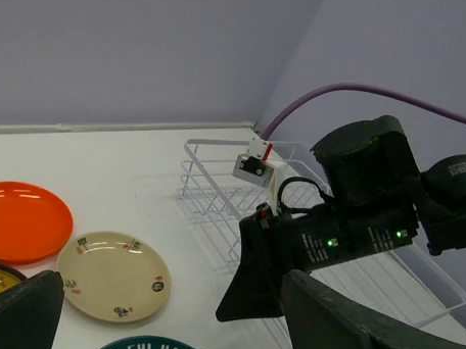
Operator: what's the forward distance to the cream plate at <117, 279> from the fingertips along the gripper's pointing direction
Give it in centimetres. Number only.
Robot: 20.3
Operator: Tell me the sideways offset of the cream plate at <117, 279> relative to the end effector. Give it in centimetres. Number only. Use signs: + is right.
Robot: -8.7
